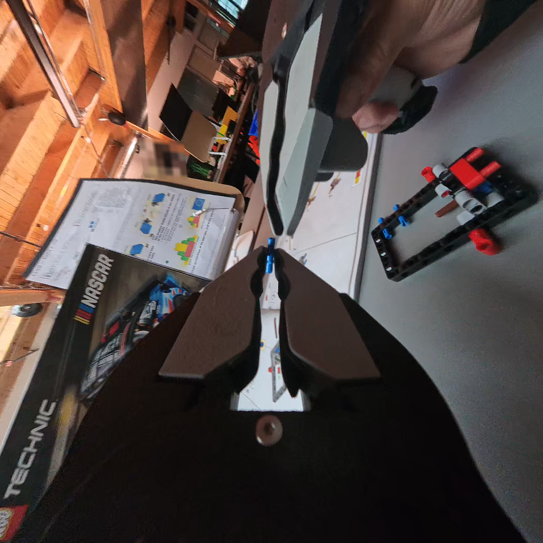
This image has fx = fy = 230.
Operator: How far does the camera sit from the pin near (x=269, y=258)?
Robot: approximately 5.4 inches
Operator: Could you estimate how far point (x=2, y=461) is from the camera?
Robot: approximately 10.9 inches
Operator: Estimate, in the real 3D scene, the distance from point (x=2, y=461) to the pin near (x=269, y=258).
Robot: approximately 16.8 inches
